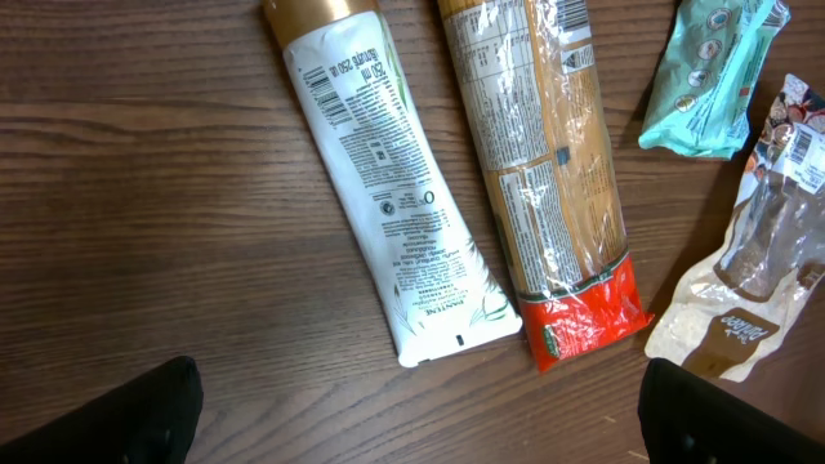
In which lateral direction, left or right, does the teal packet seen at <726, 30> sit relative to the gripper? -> right
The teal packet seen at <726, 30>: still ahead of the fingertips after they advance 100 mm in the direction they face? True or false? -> true
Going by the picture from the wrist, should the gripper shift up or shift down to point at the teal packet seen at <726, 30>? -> up
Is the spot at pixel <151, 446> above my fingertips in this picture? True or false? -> false
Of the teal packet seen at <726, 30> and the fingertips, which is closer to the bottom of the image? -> the fingertips
